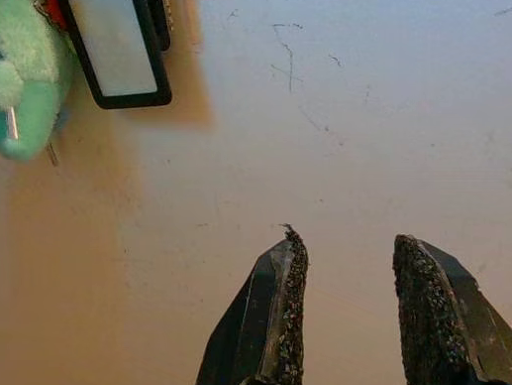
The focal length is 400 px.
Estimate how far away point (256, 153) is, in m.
0.244
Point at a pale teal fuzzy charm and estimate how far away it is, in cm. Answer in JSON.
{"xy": [35, 59], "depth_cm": 21.4}
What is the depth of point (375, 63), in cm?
21.2
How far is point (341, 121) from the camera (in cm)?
22.9
